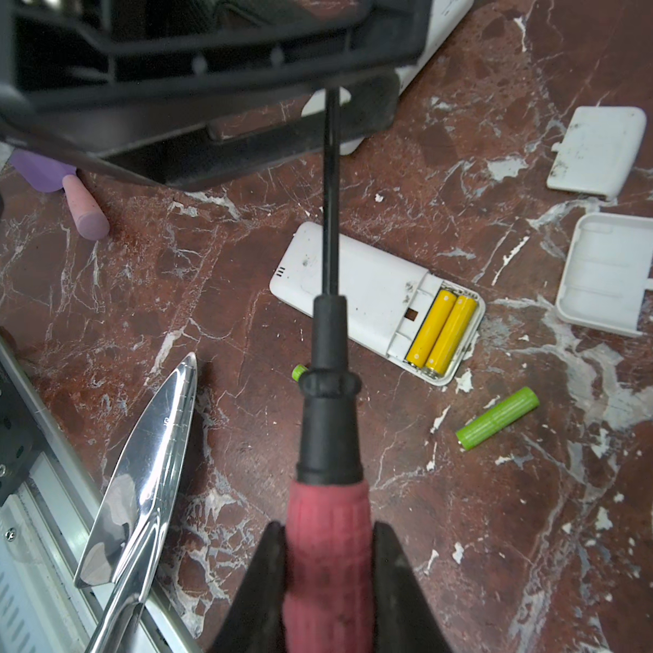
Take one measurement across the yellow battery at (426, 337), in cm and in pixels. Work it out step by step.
Physical size ≈ 4.3 cm
Endpoints: (413, 364), (449, 292)
Apparent size = sqrt((449 - 413)^2 + (364 - 292)^2) = 80 px
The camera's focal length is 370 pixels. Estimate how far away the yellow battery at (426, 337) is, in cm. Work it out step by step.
Distance from the camera = focal length * physical size / apparent size = 370 * 4.3 / 80 = 19.9 cm
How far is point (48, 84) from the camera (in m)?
0.064
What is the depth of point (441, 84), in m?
0.253
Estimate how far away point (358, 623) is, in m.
0.079
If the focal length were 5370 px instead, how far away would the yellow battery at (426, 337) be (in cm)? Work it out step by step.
Distance from the camera = focal length * physical size / apparent size = 5370 * 4.3 / 80 = 288.6 cm
